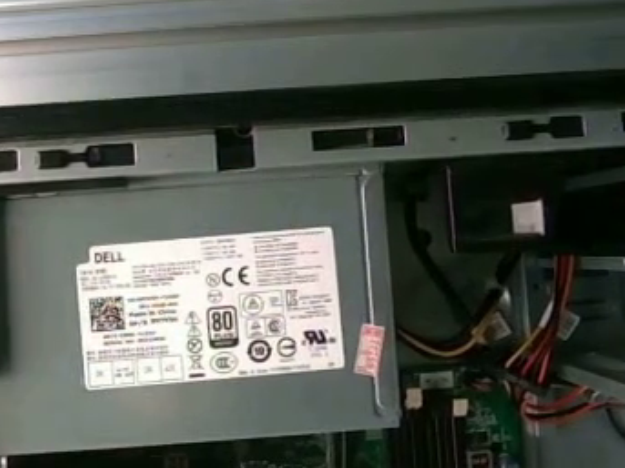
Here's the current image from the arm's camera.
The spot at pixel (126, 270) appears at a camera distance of 21 cm.
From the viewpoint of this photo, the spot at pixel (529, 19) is 40 cm away.
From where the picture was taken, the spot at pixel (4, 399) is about 20 cm away.
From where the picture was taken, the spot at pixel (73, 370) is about 21 cm away.
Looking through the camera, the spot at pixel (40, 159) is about 20 cm away.
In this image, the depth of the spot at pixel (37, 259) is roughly 21 cm.
